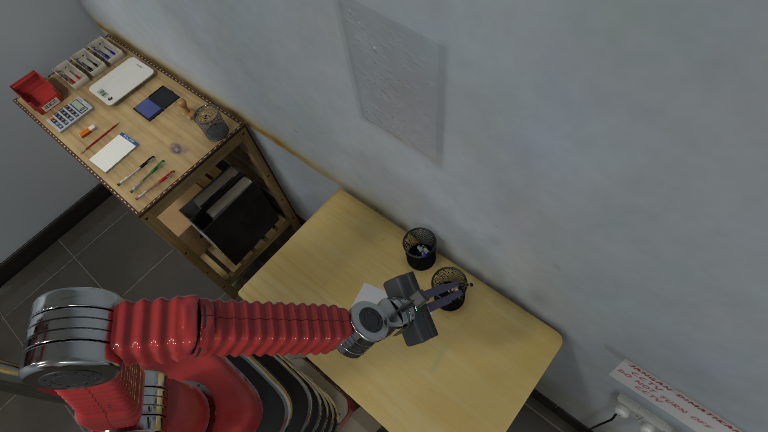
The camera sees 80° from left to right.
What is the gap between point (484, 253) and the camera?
1.105m

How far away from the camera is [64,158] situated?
2.247 m

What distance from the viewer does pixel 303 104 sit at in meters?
1.172

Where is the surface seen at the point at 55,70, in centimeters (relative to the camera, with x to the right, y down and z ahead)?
(-135.3, -59.9, 188.6)

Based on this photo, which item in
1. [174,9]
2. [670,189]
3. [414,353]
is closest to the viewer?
[670,189]

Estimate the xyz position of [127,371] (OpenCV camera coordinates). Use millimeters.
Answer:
(-389, 236, 694)

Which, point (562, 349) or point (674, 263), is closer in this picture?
point (674, 263)

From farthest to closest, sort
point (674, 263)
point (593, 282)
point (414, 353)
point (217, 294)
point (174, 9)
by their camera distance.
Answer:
point (217, 294), point (174, 9), point (414, 353), point (593, 282), point (674, 263)

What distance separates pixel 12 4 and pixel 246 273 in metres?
1.414

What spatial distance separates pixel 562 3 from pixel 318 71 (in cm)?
59.8

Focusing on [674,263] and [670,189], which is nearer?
[670,189]

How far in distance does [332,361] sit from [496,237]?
52.4 centimetres

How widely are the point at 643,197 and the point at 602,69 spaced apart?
0.205 metres

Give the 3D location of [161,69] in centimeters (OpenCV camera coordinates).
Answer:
(-89.0, -58.6, 183.2)

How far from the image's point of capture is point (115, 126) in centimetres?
169.1

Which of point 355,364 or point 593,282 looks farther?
point 355,364

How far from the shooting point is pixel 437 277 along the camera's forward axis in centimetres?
124.7

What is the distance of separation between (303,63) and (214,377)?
764 mm

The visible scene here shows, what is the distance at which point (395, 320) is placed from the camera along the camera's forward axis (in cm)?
79.3

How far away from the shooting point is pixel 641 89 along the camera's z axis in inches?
20.12

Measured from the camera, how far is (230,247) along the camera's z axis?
194.1cm

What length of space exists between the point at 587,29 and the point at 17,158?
246.7 centimetres

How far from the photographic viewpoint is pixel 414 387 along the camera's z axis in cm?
111.1
